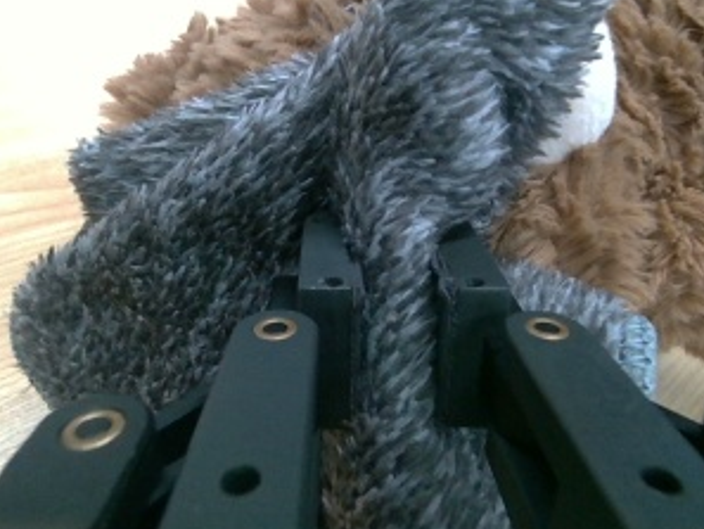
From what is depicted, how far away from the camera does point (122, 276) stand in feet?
0.344

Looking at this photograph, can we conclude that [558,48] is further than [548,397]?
Yes

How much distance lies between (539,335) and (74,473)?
0.060 metres

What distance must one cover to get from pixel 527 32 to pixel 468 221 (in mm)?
37

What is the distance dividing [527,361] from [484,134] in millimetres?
46

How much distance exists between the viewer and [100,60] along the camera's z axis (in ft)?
0.757

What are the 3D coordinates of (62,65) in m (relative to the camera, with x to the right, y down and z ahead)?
(-0.128, -0.088, 0.224)

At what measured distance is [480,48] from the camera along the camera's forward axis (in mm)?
94

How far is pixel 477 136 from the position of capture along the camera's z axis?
9.5 cm

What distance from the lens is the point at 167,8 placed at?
26.1 cm

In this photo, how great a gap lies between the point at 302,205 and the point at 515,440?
0.193 feet

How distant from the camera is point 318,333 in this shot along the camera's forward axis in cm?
8.3

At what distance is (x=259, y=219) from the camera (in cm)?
10.3

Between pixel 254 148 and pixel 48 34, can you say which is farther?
pixel 48 34

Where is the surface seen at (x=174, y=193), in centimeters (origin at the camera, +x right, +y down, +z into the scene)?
(-3.5, -1.4, 10.1)

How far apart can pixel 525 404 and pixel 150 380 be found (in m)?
0.078

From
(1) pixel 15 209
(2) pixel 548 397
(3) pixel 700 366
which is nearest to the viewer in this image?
(2) pixel 548 397

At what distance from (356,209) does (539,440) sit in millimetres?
51

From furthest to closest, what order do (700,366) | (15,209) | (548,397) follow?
1. (700,366)
2. (15,209)
3. (548,397)

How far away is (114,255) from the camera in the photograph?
4.11 inches

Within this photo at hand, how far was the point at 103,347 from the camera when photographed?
0.356 feet

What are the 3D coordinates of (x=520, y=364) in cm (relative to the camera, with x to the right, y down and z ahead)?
(2.3, 1.3, 6.9)

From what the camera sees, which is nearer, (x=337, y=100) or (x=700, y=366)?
(x=337, y=100)
